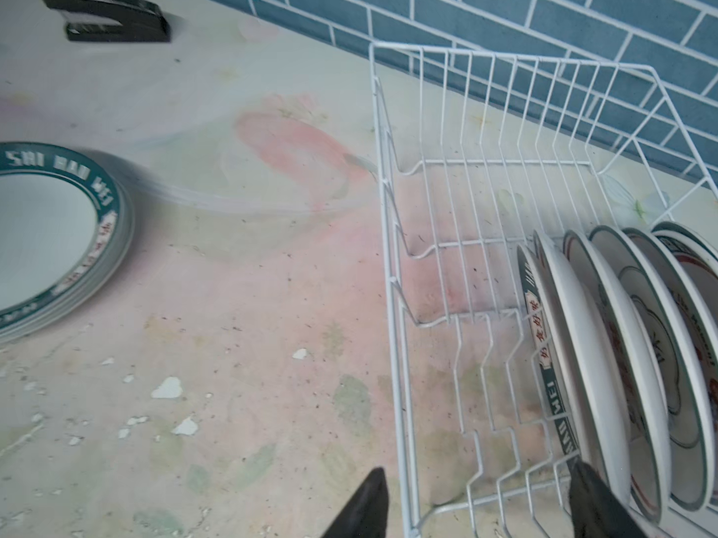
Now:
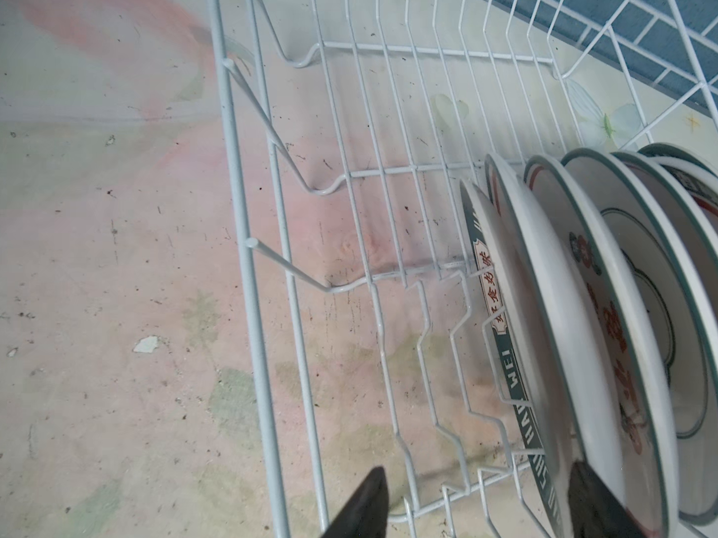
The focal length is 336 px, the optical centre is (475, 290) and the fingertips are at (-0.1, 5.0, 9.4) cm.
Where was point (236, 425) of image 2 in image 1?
[349, 416]
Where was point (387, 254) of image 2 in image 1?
[459, 302]
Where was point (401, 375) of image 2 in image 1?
[466, 394]
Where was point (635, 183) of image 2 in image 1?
[634, 250]
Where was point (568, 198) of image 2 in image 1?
[589, 260]
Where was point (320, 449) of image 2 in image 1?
[404, 443]
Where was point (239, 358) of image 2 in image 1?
[355, 368]
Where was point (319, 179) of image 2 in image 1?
[415, 248]
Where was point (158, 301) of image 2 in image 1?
[309, 325]
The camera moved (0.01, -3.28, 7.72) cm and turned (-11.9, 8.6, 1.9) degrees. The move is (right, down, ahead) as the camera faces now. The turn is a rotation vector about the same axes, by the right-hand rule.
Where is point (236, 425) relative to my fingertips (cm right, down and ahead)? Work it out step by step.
In image 1: (349, 416)
Lens distortion: small
Corrected for the turn = (349, 416) rotated by (11.9, -8.6, -1.9) degrees = (300, 352)
Parallax in y = 352 - 425 = -73 px
Pixels from centre = 352 - 290 = 62 px
Depth = (focal length * move down - pixels from centre * move ahead) / parallax = (336 * (-3.28) - 62 * 7.72) / (-73) = (-1102.08 - 478.64) / (-73) = -1580.72 / (-73) = 21.7 cm
Right of the camera: about -15.6 cm
Down from the camera: about 8.1 cm
Offset = (right, down, depth) - fingertips = (-15.6, 8.1, 21.7) - (-0.1, 5.0, 9.4) = (-15.5, 3.1, 12.3) cm
Between the fingers? no
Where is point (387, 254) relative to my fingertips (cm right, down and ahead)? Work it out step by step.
In image 1: (459, 302)
Lens distortion: small, but non-square pixels can throw off triangulation
Estimated depth: about 27.1 cm
Right of the camera: about -7.1 cm
Down from the camera: about -2.7 cm
Offset = (right, down, depth) - fingertips = (-7.1, -2.7, 27.1) - (-0.1, 5.0, 9.4) = (-7.0, -7.7, 17.7) cm
Between the fingers? no
